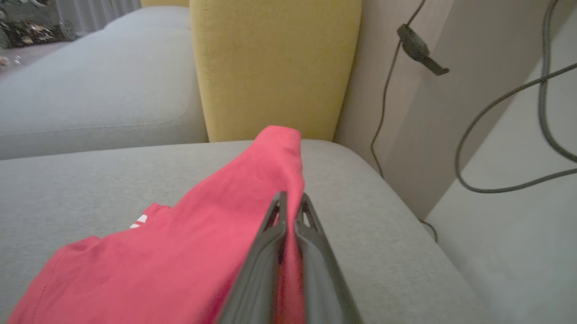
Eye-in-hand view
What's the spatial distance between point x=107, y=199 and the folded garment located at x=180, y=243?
Best guess: 14.6 cm.
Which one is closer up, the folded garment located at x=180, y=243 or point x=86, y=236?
The folded garment located at x=180, y=243 is nearer.
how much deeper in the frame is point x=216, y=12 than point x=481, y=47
The gap is 7.1 cm.
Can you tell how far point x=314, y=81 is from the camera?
I'd say 45.2 cm.
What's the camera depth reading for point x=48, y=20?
211.4 cm.
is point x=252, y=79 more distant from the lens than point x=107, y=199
Yep
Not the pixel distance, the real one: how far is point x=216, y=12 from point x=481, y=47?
37.9 cm
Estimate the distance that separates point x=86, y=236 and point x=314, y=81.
It's about 43.1 cm.
